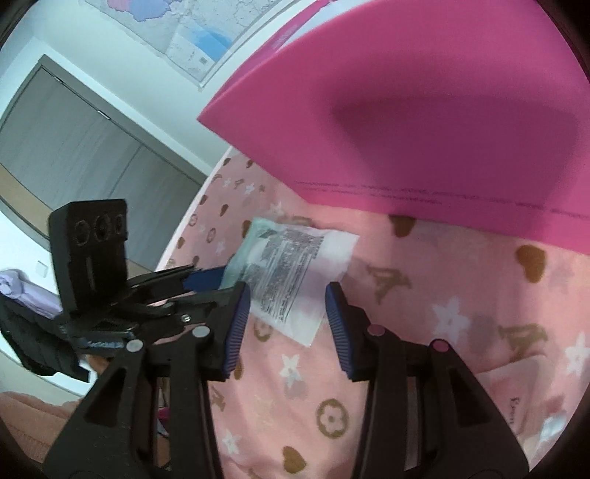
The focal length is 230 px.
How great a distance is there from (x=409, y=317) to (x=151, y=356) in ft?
0.357

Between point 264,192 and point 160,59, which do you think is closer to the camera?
point 264,192

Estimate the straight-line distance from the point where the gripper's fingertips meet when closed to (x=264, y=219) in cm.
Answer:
8.5

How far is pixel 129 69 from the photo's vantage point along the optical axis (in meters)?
0.526

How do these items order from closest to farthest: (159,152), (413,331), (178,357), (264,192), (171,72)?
(178,357) < (413,331) < (264,192) < (171,72) < (159,152)

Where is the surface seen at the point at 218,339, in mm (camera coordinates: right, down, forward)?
(-26, 40, 76)

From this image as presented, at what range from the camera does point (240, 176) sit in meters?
0.281

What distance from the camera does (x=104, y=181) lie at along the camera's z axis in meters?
0.916

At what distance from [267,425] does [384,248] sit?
0.128 m

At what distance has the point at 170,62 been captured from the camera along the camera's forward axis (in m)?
0.435

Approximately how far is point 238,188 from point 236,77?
160 mm

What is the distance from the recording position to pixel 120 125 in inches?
34.85

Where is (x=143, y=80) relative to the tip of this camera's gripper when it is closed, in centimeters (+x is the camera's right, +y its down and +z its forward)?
(-54.3, -61.1, 45.1)

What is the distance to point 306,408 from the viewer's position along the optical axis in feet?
0.326

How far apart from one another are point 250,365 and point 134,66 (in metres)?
0.929

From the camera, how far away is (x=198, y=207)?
0.331 m

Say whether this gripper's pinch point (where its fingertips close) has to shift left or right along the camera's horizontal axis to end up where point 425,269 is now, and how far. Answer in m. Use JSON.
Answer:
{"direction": "right", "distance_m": 0.065}

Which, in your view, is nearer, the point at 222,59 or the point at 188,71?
the point at 222,59

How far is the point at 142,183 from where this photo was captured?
3.460ft

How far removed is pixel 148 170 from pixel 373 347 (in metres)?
1.327

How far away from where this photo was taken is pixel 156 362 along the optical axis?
2.44 inches

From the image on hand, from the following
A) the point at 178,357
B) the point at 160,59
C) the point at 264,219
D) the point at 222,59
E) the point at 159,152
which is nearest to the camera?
the point at 178,357

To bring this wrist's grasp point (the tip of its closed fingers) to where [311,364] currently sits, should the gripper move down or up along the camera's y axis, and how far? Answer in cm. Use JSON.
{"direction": "down", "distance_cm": 3.4}

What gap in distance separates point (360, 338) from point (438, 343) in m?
0.031

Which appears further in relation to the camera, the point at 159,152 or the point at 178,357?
the point at 159,152

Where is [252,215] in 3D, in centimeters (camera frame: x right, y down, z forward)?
(-3.4, -1.6, 21.3)

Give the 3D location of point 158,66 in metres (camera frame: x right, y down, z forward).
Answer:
(-0.397, -0.510, 0.472)
